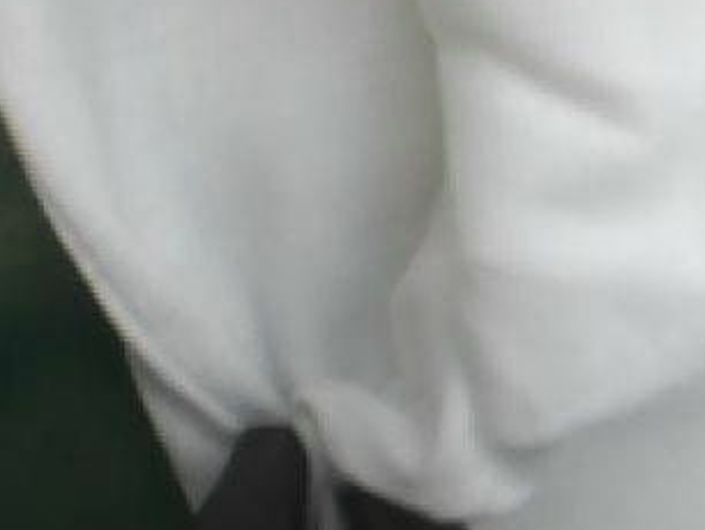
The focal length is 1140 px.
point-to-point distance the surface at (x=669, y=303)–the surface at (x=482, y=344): 1.8 centimetres.
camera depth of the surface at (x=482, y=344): 10.7 centimetres.
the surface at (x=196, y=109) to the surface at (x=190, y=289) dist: 1.8 centimetres.
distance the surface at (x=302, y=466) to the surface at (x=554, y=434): 2.4 centimetres.
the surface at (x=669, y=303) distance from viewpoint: 10.7 centimetres.
